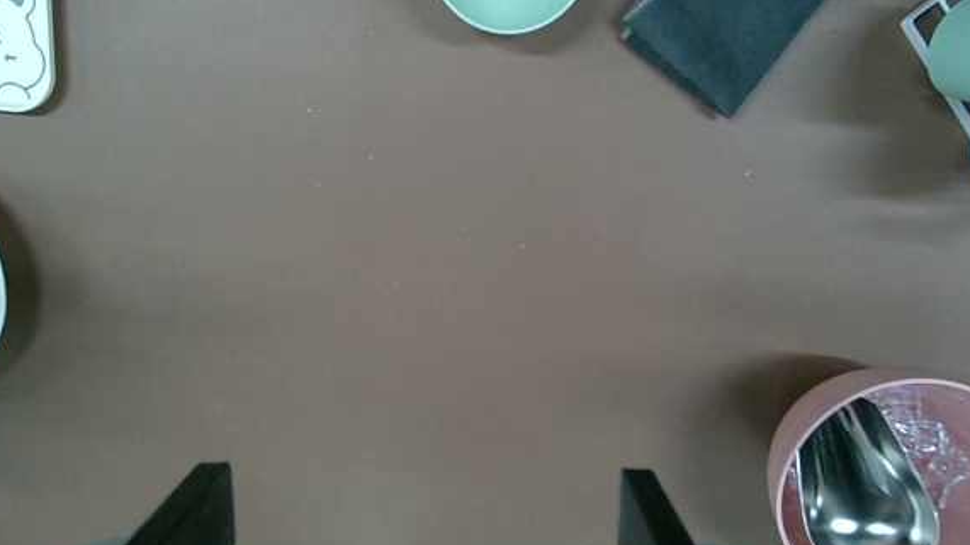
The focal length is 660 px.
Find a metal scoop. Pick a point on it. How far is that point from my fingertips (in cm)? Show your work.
Where the fingertips would meet: at (431, 483), depth ≈ 16.4 cm
Metal scoop: at (868, 511), depth ≈ 52.9 cm
Ahead = object depth − fingertip depth = 52.9 − 16.4 = 36.5 cm
Right of the fingertips ≈ 33.1 cm
Down from the fingertips ≈ 15.8 cm
Total distance = √(ahead² + right² + down²) = √(36.5² + 33.1² + 15.8²) = 51.7 cm
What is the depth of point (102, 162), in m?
0.575
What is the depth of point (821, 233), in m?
0.561
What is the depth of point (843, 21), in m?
0.527
